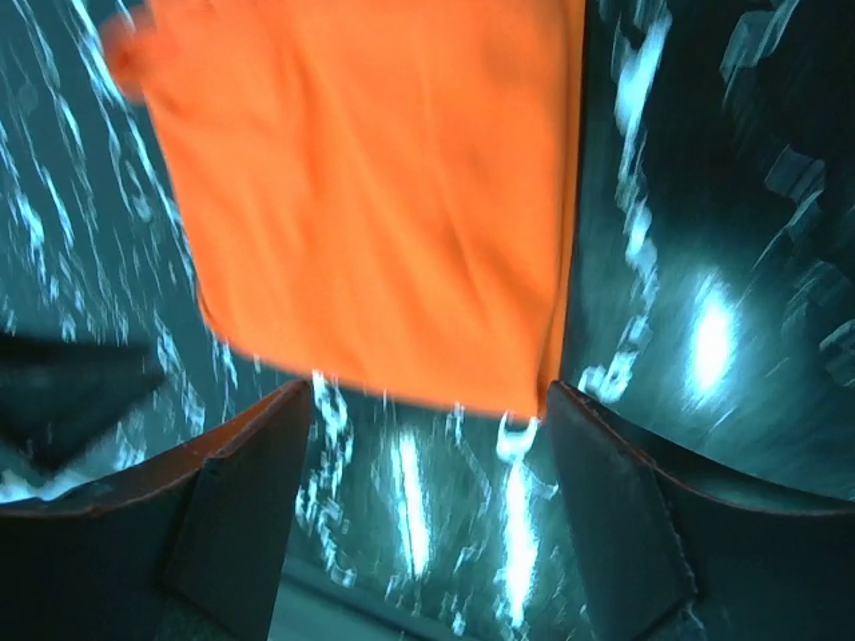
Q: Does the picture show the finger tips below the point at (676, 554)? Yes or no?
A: no
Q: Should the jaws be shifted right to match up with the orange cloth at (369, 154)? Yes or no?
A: no
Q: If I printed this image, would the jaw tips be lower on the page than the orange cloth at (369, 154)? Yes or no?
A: yes
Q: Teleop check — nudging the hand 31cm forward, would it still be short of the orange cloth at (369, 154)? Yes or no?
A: no
